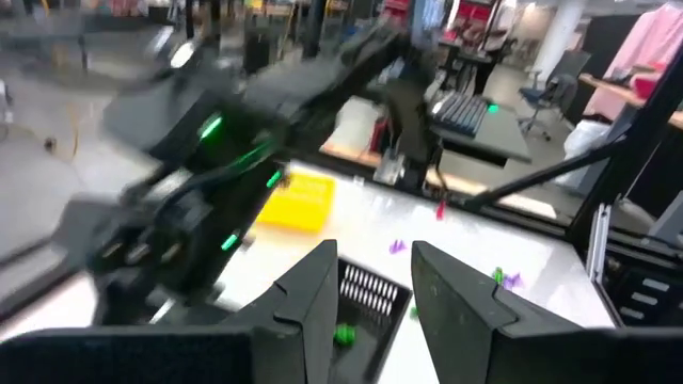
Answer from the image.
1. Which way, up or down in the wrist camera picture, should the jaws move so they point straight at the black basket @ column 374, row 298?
down
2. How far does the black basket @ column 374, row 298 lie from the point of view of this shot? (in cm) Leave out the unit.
46
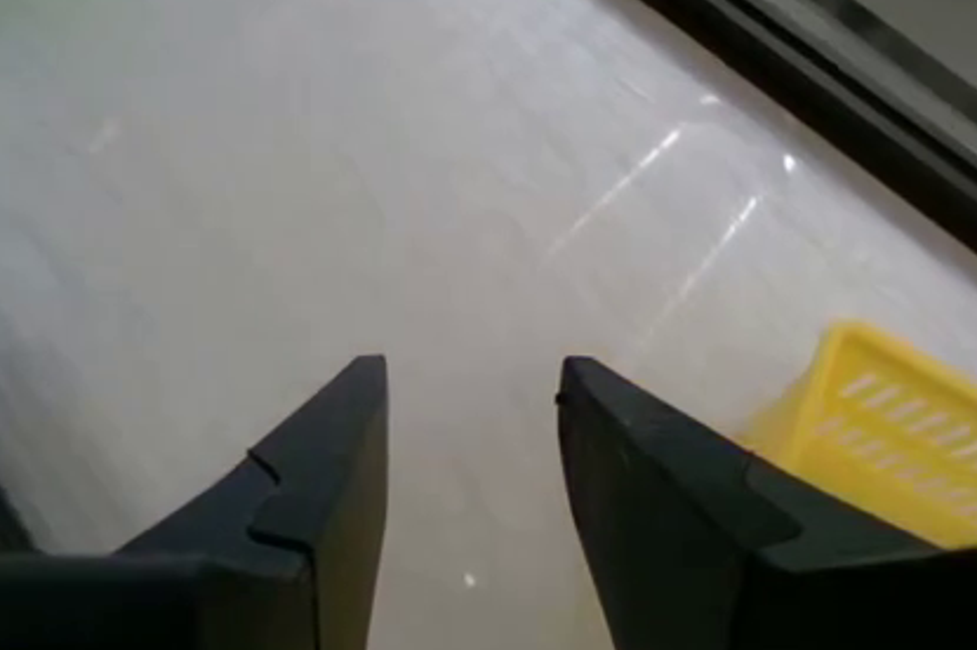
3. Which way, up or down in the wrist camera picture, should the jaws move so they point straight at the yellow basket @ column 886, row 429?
down
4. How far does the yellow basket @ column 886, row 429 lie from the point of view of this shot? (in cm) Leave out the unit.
22
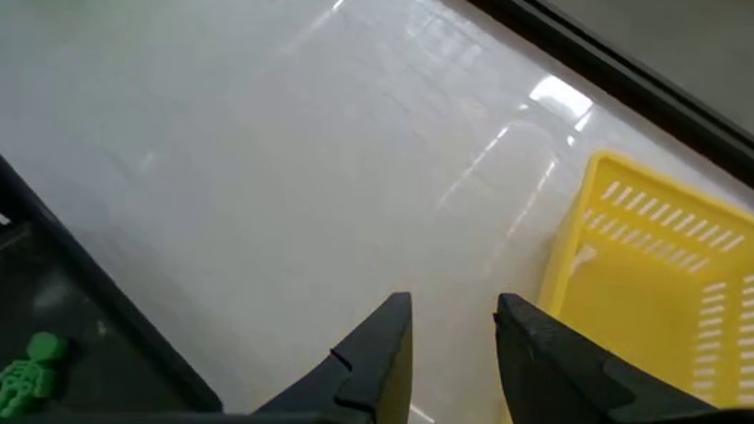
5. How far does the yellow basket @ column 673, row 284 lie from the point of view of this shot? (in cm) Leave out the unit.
26
